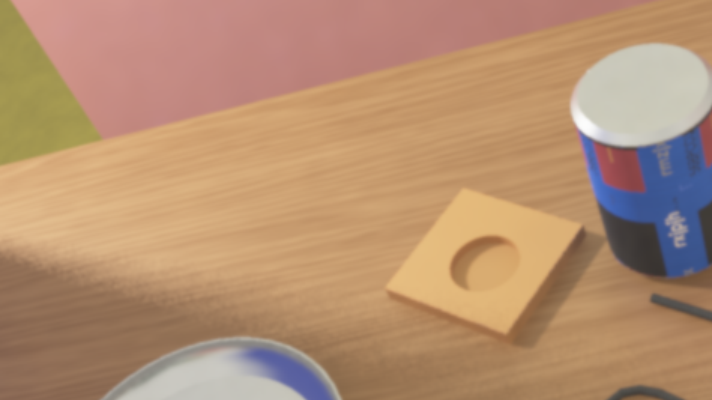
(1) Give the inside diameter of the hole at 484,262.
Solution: 4.2 centimetres
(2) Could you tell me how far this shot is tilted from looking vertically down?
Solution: 48°
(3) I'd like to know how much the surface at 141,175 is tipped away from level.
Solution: 0°
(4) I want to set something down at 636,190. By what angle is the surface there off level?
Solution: 90°
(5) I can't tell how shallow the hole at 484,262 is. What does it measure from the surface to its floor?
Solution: 0.7 centimetres
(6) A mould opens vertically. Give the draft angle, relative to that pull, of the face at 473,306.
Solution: 90°
